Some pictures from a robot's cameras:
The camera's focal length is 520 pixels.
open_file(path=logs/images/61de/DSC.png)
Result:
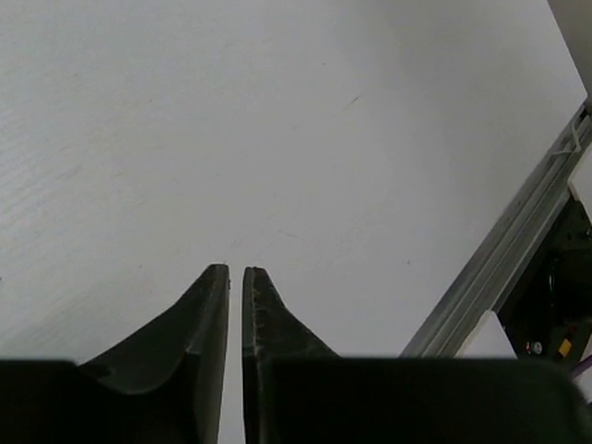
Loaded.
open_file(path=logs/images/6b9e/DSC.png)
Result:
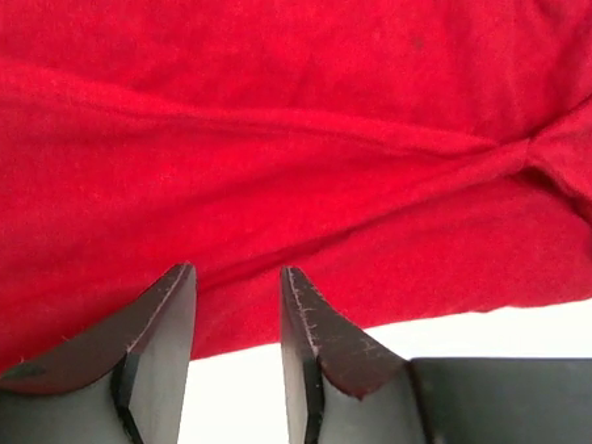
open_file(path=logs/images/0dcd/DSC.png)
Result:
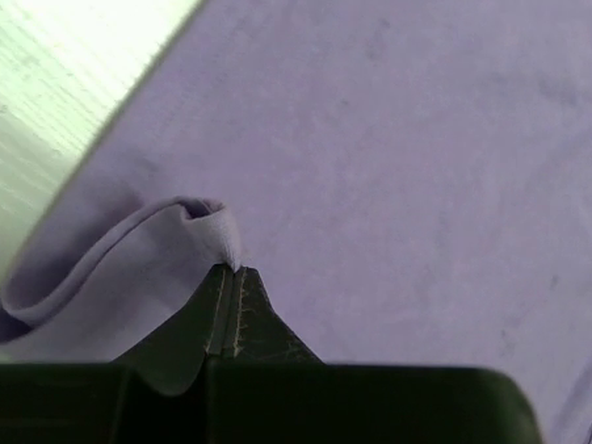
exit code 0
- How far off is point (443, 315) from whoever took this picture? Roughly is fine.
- Point (443, 315) sits about 0.31 m away.
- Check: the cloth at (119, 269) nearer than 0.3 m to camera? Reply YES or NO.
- YES.
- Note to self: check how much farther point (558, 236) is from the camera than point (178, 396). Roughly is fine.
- About 0.33 m further away.
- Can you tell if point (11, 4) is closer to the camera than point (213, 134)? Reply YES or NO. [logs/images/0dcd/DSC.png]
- YES.
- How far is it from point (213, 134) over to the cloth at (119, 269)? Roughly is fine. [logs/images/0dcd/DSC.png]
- 0.05 m or so.
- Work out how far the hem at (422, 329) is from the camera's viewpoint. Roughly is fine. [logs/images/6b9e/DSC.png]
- 0.28 m.
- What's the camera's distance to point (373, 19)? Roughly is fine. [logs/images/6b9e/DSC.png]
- 0.24 m or so.
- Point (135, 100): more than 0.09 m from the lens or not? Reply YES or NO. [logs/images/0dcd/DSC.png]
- YES.
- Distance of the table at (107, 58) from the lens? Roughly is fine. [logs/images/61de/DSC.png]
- 0.25 m from the camera.
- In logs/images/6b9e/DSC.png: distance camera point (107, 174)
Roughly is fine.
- I'd say 0.18 m.
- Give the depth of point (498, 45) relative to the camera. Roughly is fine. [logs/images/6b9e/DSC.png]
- 0.29 m, roughly.
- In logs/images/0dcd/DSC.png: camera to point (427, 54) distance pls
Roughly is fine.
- 0.23 m, roughly.
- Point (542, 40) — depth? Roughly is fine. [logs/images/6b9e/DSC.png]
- I'd estimate 0.31 m.
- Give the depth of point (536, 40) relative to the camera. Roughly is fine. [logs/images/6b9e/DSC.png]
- Roughly 0.31 m from the viewpoint.
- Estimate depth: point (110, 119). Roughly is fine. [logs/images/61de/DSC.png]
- Roughly 0.24 m.
